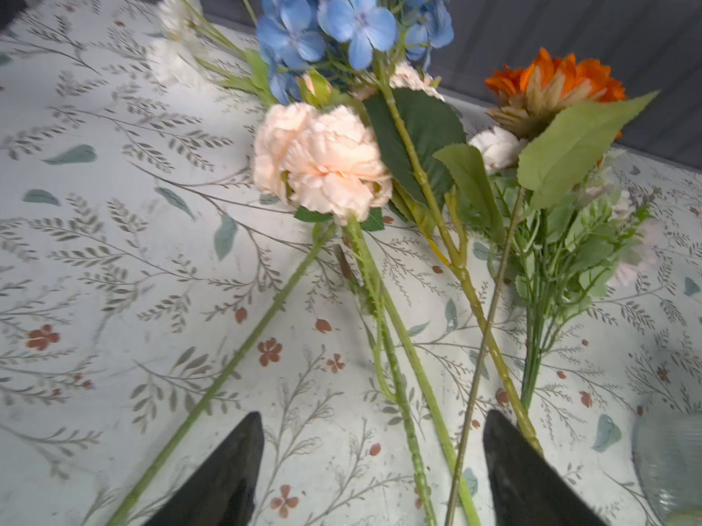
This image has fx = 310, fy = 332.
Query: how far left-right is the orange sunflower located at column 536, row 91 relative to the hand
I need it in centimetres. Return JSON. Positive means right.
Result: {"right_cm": 11.7}
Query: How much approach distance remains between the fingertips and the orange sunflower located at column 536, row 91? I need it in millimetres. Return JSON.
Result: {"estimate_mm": 178}
